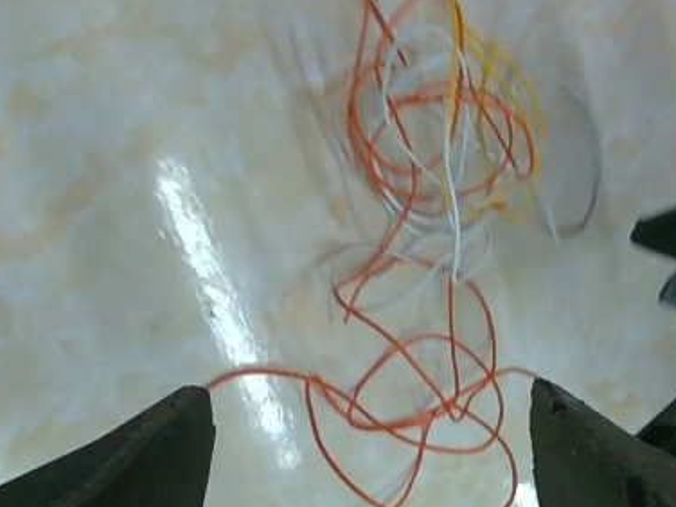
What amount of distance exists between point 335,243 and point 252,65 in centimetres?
8.1

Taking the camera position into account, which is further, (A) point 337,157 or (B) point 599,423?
(A) point 337,157

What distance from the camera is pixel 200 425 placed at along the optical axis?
0.452 feet

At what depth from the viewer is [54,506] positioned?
0.082 metres

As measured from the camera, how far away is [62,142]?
9.90 inches

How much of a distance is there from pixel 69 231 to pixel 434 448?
0.651ft

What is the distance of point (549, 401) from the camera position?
129 mm

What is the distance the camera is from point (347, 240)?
316 millimetres

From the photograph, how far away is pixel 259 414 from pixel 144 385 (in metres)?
0.051

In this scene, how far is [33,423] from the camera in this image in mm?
244

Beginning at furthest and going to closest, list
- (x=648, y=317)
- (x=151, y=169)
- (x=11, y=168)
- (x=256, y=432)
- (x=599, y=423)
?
1. (x=648, y=317)
2. (x=256, y=432)
3. (x=151, y=169)
4. (x=11, y=168)
5. (x=599, y=423)

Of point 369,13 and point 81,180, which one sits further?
point 369,13

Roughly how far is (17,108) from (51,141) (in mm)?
14

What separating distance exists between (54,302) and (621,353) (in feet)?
1.079

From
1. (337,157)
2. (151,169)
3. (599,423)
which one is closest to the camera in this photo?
(599,423)

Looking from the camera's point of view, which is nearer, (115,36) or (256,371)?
(115,36)

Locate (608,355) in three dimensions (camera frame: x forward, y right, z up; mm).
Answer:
(418, 165, -62)

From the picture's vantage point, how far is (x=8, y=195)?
24.2 cm

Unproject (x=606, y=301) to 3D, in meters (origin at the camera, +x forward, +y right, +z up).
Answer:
(0.416, 0.162, -0.029)

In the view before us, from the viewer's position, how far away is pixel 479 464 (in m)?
0.359

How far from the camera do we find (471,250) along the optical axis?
357 mm

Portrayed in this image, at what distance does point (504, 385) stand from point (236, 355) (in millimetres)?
157

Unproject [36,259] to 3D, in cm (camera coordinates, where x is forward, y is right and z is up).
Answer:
(24.6, -10.4, -0.3)
